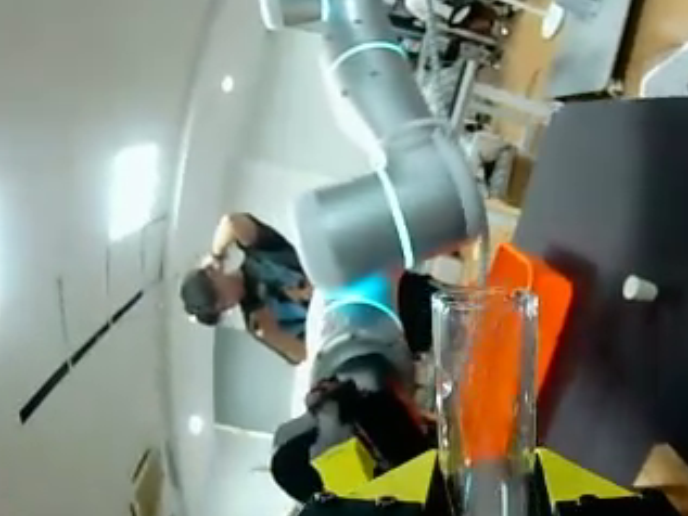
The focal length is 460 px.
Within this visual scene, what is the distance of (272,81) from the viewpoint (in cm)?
515.5

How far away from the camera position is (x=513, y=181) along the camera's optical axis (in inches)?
87.48

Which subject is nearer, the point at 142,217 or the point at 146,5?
the point at 146,5

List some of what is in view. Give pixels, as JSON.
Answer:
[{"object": "test tube", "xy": [485, 393]}]

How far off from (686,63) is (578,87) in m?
1.079

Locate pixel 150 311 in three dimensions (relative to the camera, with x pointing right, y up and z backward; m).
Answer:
(-1.729, -0.425, -3.798)

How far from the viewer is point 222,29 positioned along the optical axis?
3636 mm

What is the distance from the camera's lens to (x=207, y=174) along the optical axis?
446.1 centimetres

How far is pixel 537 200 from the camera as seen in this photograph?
672 mm

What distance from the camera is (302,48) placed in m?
5.067

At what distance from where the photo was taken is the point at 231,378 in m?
6.098

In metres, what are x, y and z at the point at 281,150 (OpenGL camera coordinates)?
(-0.780, 1.240, -5.310)

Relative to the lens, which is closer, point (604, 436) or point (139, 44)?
point (604, 436)

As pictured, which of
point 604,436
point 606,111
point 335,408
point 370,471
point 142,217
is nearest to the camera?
point 370,471

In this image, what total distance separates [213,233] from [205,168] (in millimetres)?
979

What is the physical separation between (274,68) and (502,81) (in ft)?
8.808

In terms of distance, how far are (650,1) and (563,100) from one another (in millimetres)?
825

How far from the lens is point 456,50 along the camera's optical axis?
13.607ft
